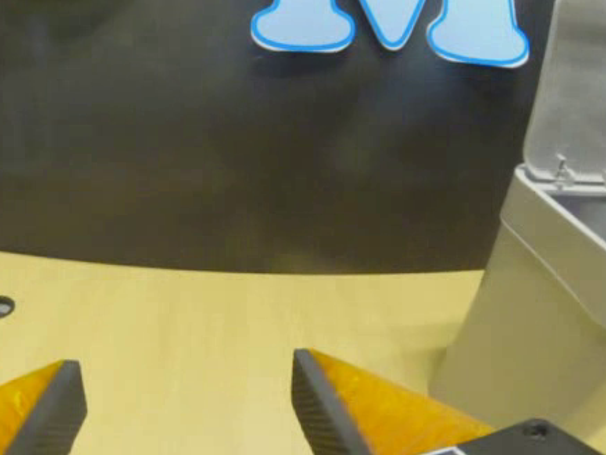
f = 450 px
(1) Camera distance of point (228, 337) (centimeters)? Leave out the unit.
Solution: 53.7
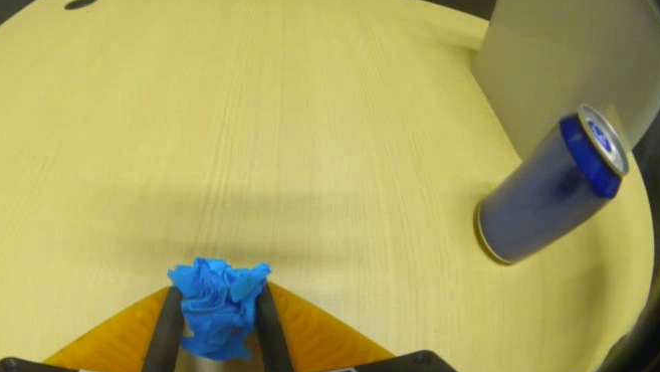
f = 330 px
(2) Camera distance of point (426, 217) (centimeters)? Leave out the unit.
Solution: 22.2
